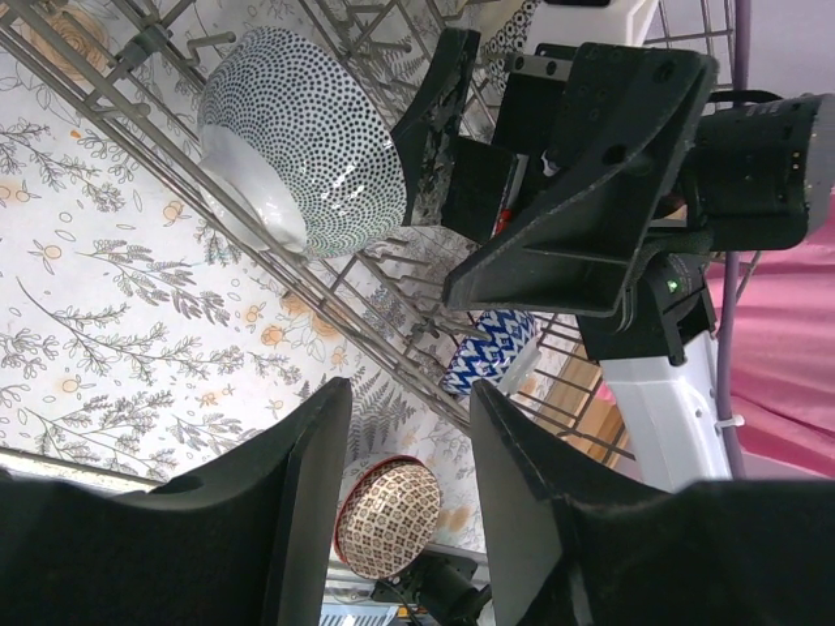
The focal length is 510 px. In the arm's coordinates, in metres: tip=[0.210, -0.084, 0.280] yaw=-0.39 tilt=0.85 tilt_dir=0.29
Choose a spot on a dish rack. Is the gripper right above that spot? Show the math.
Dish rack: pixel (352, 29)
Going straight down, the gripper lands at: (143, 232)
Gap right in the picture ≈ 0.176 m
Gap up in the picture ≈ 0.138 m
Picture right, in the arm's axes = (cos(yaw), sin(yaw)) = (cos(-0.39), sin(-0.39)) = (0.925, -0.380)
Picture up, in the arm's axes = (-sin(yaw), cos(yaw)) = (0.380, 0.925)
Move = gap right × picture right + gap up × picture up = 0.176 × (0.925, -0.380) + 0.138 × (0.380, 0.925) = (0.215, 0.061) m
Goal = tip + move = (0.210, -0.084) + (0.215, 0.061) = (0.425, -0.023) m
Distance to move = √(0.215² + 0.061²) = 0.223 m
Lined up (within 0.02 m)? 0.223 ≥ 0.02, so no
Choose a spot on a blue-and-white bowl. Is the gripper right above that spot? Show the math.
Blue-and-white bowl: pixel (509, 355)
Going straight down, the gripper lands at: (143, 232)
Gap right in the picture ≈ 0.246 m
Gap up in the picture ≈ -0.124 m
Picture right, in the arm's axes = (cos(yaw), sin(yaw)) = (cos(-0.39), sin(-0.39)) = (0.925, -0.380)
Picture up, in the arm's axes = (-sin(yaw), cos(yaw)) = (0.380, 0.925)
Move = gap right × picture right + gap up × picture up = 0.246 × (0.925, -0.380) + (-0.124) × (0.380, 0.925) = (0.180, -0.208) m
Goal = tip + move = (0.210, -0.084) + (0.180, -0.208) = (0.390, -0.292) m
Distance to move = √(0.180² + (-0.208)²) = 0.275 m
Lined up (within 0.02 m)? 0.275 ≥ 0.02, so no
